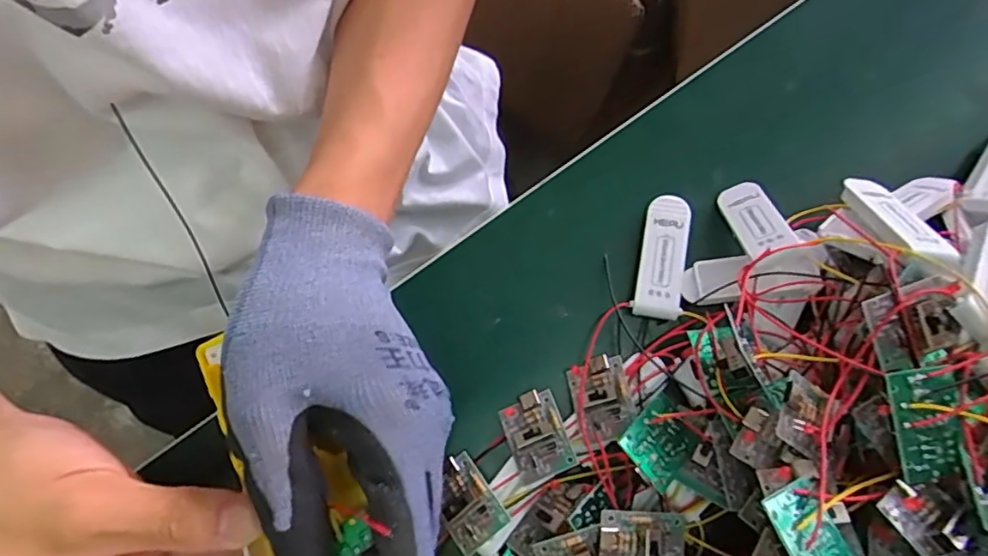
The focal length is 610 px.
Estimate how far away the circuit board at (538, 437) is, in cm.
26.1
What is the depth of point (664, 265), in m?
0.278
